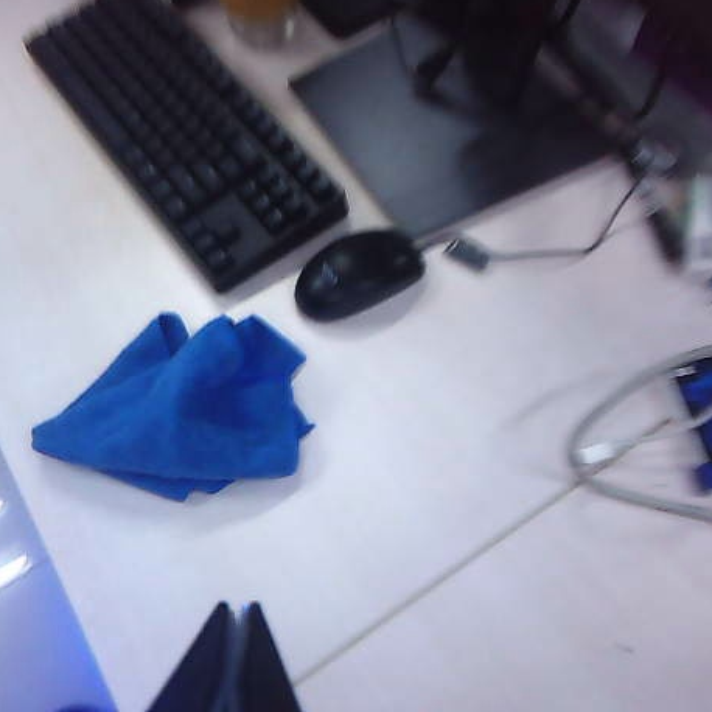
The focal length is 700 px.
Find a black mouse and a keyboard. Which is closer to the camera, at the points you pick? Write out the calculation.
Black mouse: pixel (361, 271), depth ≈ 55.9 cm
Keyboard: pixel (185, 131), depth ≈ 63.3 cm
Depths: 55.9 < 63.3
Answer: black mouse
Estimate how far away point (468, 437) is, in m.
0.53
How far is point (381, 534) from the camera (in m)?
0.49
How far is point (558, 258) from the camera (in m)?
0.59
